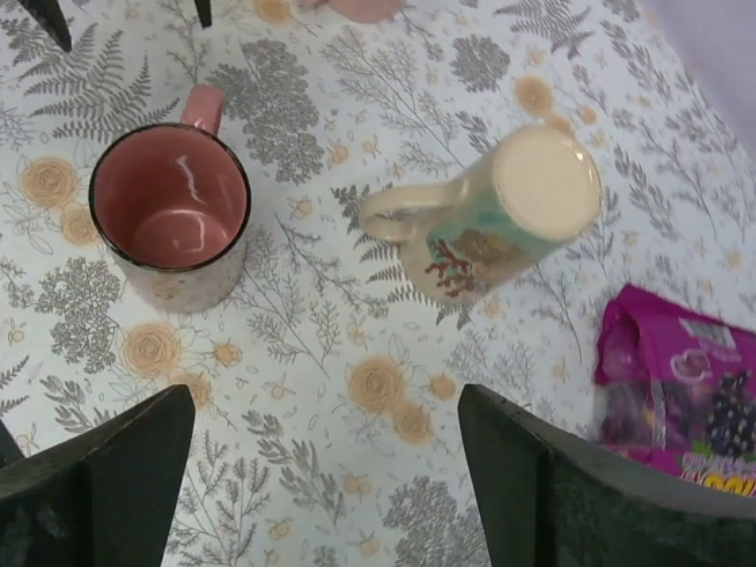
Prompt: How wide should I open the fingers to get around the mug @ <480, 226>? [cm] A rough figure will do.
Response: Approximately 8 cm.

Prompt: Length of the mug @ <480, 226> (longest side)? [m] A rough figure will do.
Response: Approximately 0.16 m.

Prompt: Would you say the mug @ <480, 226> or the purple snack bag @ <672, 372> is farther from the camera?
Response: The purple snack bag.

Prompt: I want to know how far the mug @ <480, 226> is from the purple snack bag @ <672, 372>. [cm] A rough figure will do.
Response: Approximately 20 cm.

